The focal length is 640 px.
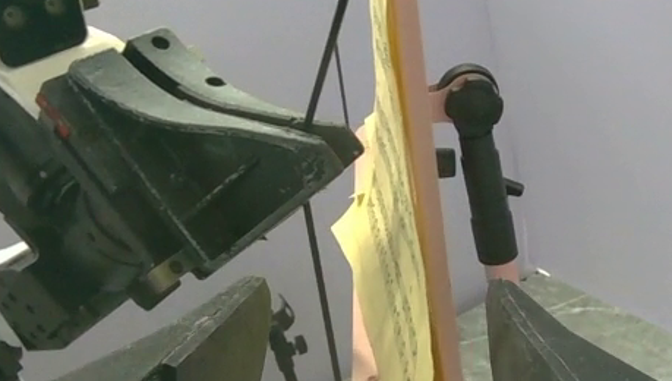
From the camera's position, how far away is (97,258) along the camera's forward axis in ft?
1.122

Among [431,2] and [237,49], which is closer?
[237,49]

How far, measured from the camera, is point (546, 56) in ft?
3.055

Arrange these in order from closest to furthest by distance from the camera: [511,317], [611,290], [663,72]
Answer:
[511,317] < [663,72] < [611,290]

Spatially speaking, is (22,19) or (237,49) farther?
(237,49)

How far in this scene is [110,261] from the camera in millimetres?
333

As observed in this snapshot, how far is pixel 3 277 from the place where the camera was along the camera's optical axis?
0.388 meters

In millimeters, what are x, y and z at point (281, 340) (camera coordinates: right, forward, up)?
(-70, 846, -199)

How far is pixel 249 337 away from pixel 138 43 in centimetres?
19.0

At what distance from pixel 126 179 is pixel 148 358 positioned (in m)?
0.182

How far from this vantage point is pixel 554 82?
0.937 metres

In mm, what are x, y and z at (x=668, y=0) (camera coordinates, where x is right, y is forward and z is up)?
(388, 709, 222)

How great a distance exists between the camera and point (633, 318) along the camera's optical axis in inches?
36.45

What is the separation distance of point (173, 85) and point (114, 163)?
39 mm

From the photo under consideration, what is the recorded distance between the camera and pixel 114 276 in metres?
0.343

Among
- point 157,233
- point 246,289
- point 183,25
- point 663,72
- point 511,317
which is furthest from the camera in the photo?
point 183,25

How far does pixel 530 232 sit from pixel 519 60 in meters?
0.316

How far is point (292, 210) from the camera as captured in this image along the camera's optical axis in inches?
9.72

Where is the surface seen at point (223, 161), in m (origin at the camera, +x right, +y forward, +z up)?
(-0.042, 0.247, 0.011)

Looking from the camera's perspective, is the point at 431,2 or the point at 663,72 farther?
the point at 431,2

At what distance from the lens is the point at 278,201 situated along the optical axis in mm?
245

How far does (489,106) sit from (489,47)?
0.757m
